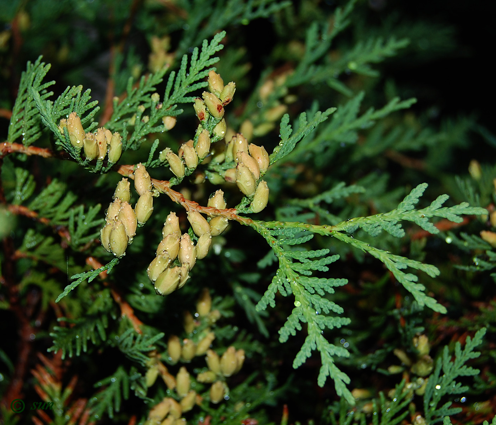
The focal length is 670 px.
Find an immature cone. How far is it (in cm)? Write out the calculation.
Pixel: (118, 239)
Opposite edges: (118, 220), (118, 256)
Span in the image = 256 − 220 = 36 px
Real span ≈ 1.1 cm
Distance = focal length × real span / span in the image = 670 × 1.1 / 36 = 20.5 cm
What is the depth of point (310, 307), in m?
0.197
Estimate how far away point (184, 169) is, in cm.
20.6
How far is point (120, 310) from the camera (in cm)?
23.8
